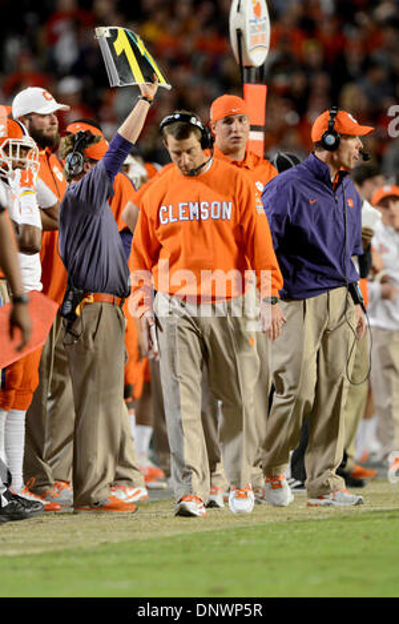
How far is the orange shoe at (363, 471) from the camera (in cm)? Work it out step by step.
Edges: (351, 468), (375, 476)
Physical span across the view ≈ 17.8 cm
Span in pixels = √((375 − 351)² + (476 − 468)²) = 25 px
Focal length ≈ 2680 px
Distance = focal length × physical span ÷ span in pixels = 2680 × 17.8 ÷ 25 = 1908.2 cm
